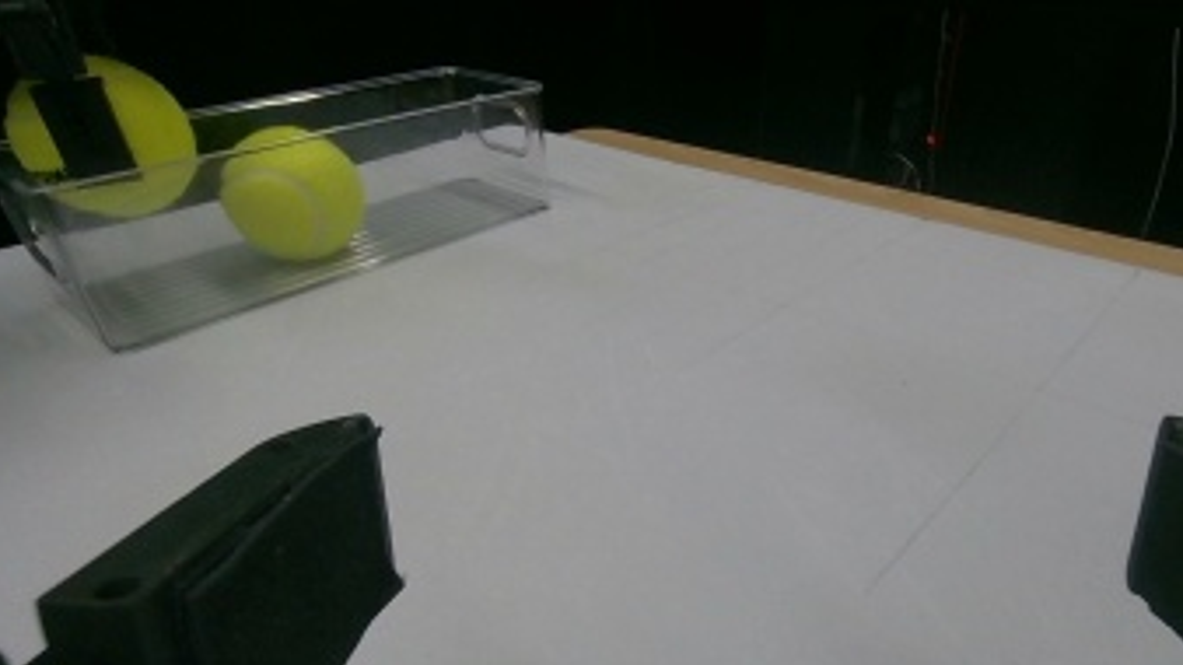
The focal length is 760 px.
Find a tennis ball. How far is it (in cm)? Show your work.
Pixel: (292, 180)
Edge pixels: (222, 192), (362, 192)
Size in the image = 362 − 222 = 140 px
Real size ≈ 6.3 cm
Depth = focal length × real size / size in the image = 760 × 6.3 / 140 = 34.2 cm
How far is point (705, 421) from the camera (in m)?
0.280
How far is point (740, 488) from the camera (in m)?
0.247
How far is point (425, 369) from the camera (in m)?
0.313
